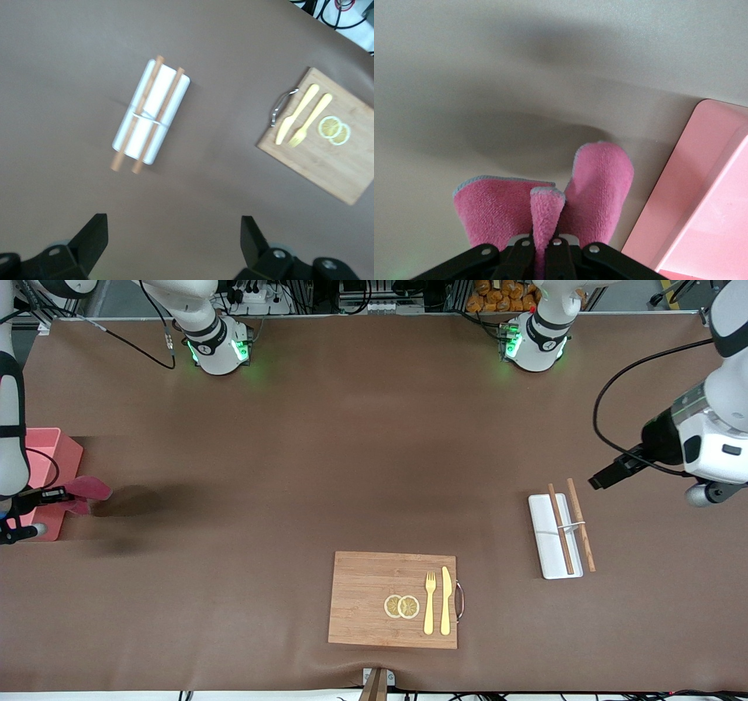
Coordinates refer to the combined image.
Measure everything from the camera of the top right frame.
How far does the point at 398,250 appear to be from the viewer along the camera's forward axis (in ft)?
1.414

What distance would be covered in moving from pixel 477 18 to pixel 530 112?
11.3 centimetres

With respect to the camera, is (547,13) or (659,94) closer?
(547,13)

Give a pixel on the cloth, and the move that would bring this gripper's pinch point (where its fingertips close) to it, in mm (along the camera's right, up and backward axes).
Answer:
[599, 186], offset (40, 24, -14)

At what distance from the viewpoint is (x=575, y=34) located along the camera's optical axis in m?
0.231

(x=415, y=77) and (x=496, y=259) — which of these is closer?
(x=496, y=259)

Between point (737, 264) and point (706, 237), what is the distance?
85 mm

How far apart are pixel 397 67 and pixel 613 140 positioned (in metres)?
0.272

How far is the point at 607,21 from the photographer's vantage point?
0.223 meters

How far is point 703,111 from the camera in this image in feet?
0.755

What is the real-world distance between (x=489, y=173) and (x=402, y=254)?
0.293m

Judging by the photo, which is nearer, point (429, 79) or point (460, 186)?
point (460, 186)

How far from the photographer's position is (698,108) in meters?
0.243

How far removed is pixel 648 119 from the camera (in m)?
0.267

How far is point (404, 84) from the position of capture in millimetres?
272

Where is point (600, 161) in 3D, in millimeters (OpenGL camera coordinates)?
(33, -18, -199)

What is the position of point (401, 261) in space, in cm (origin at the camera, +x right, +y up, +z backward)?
(-32.0, -23.9, -44.6)

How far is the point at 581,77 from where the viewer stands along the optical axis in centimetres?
25.1
